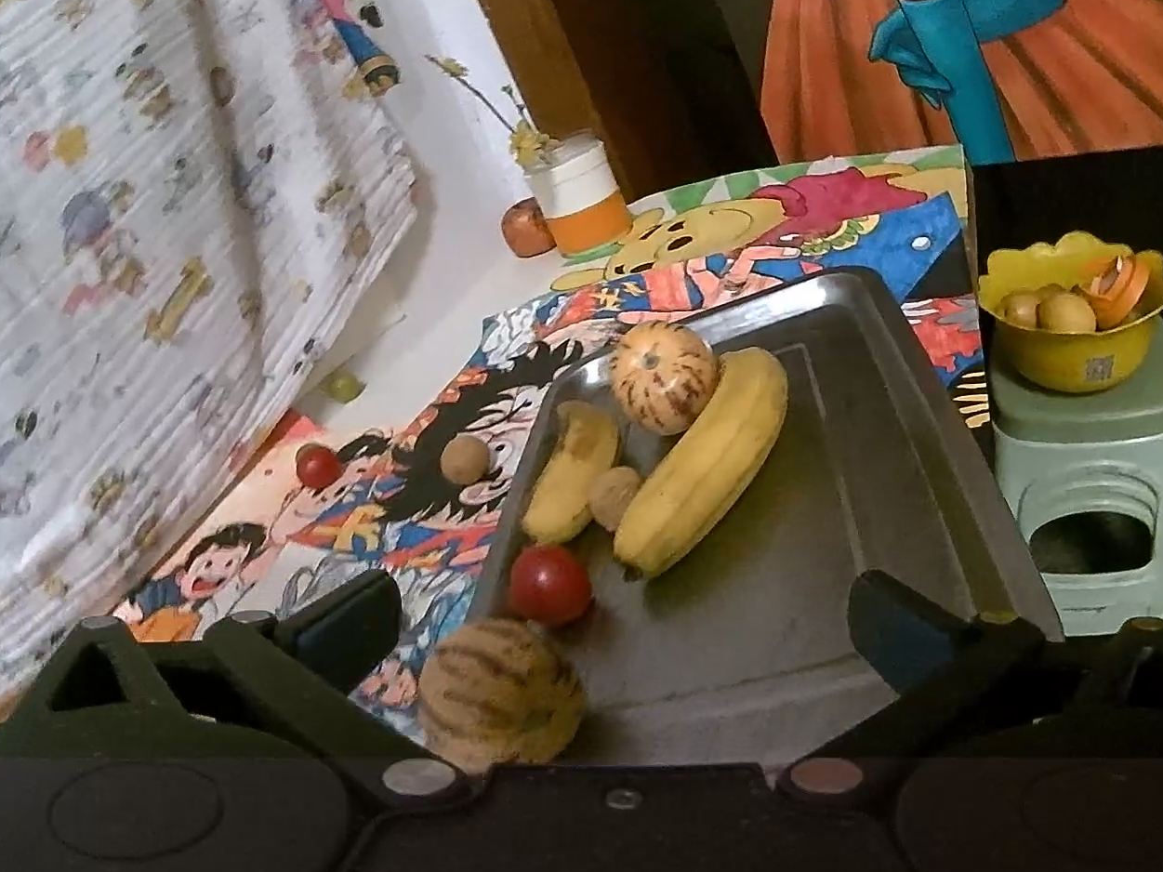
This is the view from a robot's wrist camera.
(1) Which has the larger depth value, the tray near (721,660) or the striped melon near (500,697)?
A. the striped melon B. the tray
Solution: B
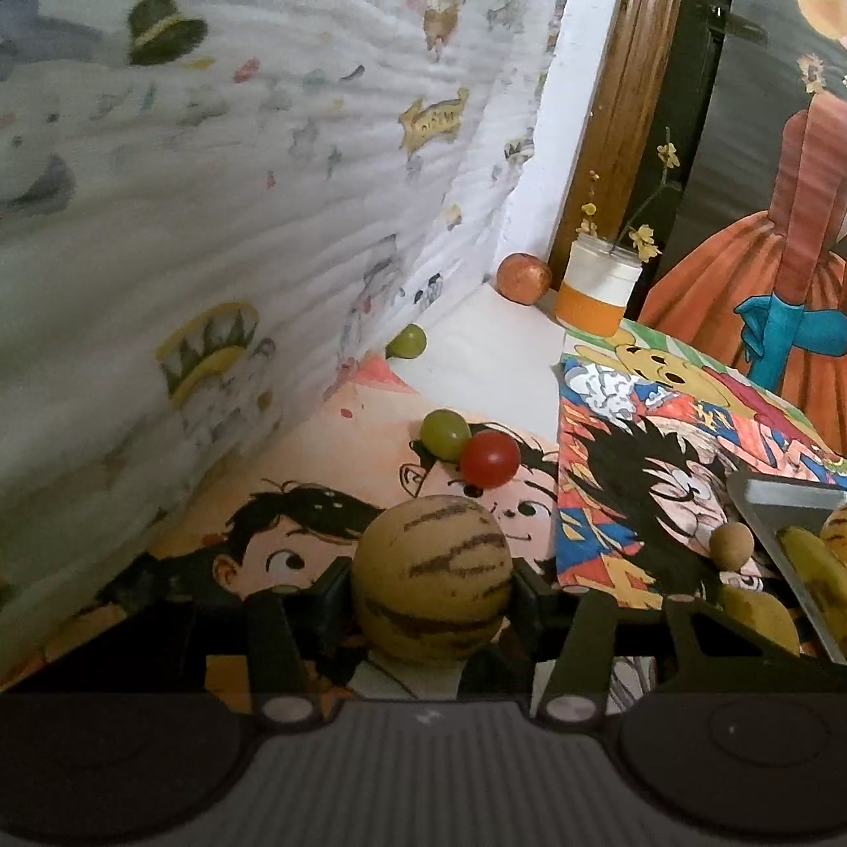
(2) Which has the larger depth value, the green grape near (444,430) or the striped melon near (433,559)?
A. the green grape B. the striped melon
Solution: A
